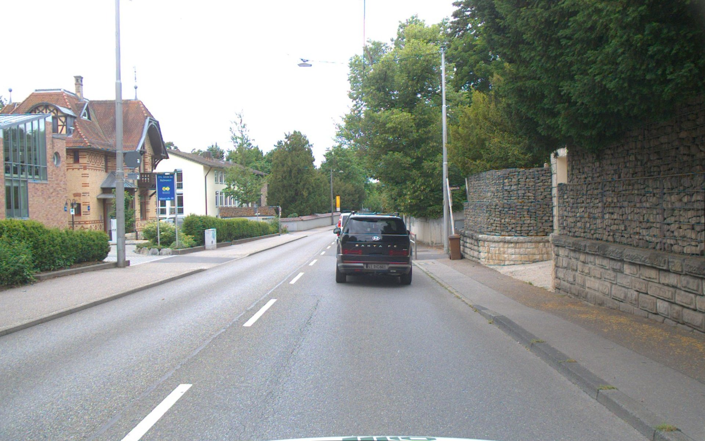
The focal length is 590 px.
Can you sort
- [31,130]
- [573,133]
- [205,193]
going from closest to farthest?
[573,133]
[31,130]
[205,193]

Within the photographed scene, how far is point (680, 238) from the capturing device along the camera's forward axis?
313 inches

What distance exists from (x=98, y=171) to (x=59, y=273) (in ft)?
95.1

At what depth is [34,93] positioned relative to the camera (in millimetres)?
43800

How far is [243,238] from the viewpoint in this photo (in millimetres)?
45556

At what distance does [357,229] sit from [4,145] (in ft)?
86.6

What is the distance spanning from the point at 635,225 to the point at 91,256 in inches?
642

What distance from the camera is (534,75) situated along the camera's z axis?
937 centimetres

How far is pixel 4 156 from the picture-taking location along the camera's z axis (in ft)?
104

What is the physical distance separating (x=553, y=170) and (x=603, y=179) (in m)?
7.96

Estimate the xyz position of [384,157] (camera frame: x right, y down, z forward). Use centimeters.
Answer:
(143, -305, 3189)

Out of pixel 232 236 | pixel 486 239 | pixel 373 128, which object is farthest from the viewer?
pixel 232 236

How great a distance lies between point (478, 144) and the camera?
22.3 meters

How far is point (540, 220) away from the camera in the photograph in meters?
18.3

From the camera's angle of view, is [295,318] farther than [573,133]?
Yes

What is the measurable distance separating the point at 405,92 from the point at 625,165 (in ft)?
80.1

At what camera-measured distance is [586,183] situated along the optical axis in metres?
11.3

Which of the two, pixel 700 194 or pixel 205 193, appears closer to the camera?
pixel 700 194

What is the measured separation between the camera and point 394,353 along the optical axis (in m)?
6.94

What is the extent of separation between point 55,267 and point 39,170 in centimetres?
2227

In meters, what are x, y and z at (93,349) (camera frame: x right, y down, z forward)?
(-3.28, 1.57, 7.36)

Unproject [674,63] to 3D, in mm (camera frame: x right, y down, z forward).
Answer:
(3314, -1532, 6210)

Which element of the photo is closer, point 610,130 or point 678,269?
point 678,269
